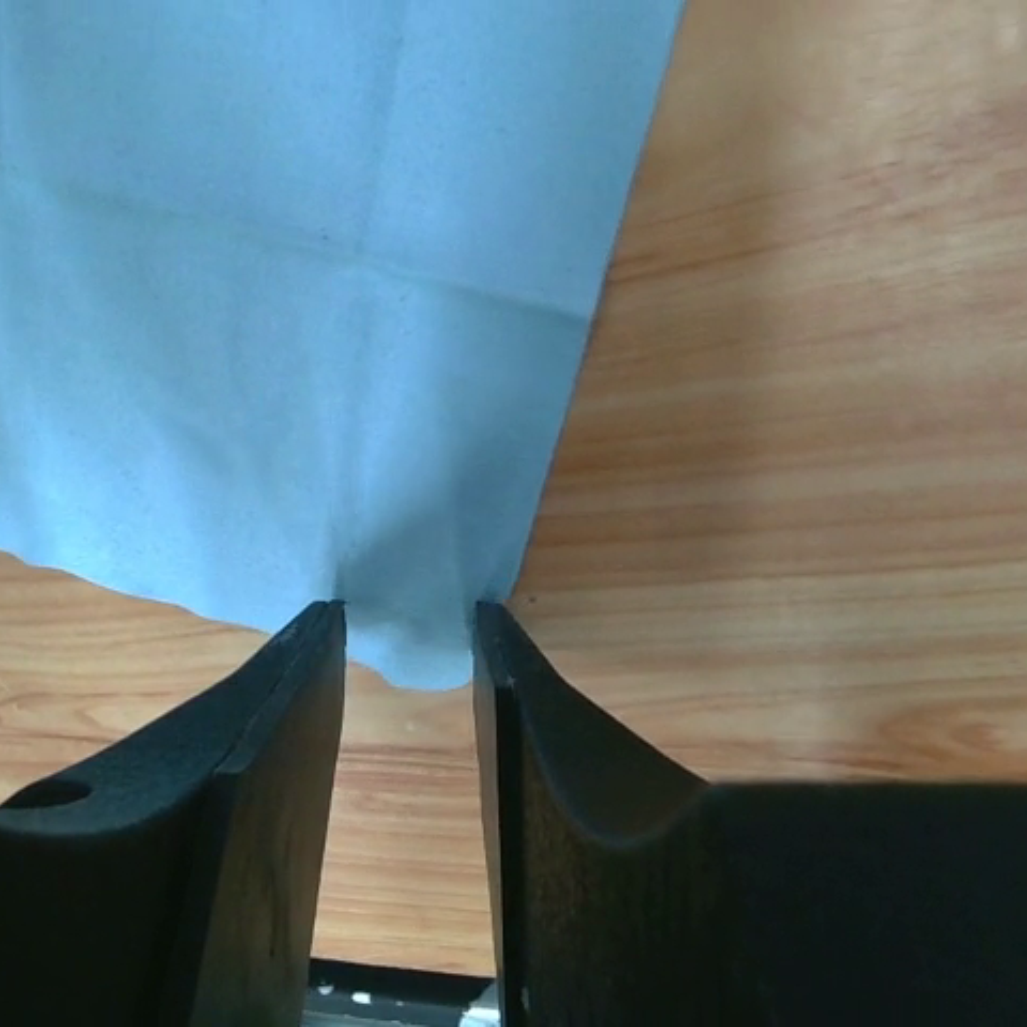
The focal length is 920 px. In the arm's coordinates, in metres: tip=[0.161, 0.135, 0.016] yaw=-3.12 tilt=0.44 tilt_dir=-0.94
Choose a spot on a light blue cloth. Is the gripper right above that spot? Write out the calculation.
Light blue cloth: pixel (176, 244)
Where the gripper would land: (410, 620)
Offset right in the image ≈ -0.033 m
Offset up in the image ≈ 0.059 m
Image right, in the arm's axes = (cos(yaw), sin(yaw)) = (cos(-3.12), sin(-3.12)) = (-1.000, -0.022)
Image up, in the arm's axes = (-sin(yaw), cos(yaw)) = (0.022, -1.000)
Move = offset right · image right + offset up · image up = -0.033 · (-1.000, -0.022) + 0.059 · (0.022, -1.000) = (0.034, -0.058) m
Target = tip + move = (0.161, 0.135) + (0.034, -0.058) = (0.195, 0.077) m
Distance to move = √(0.034² + (-0.058)²) = 0.067 m
Lined up (within 0.02 m)? 0.067 ≥ 0.02, so no
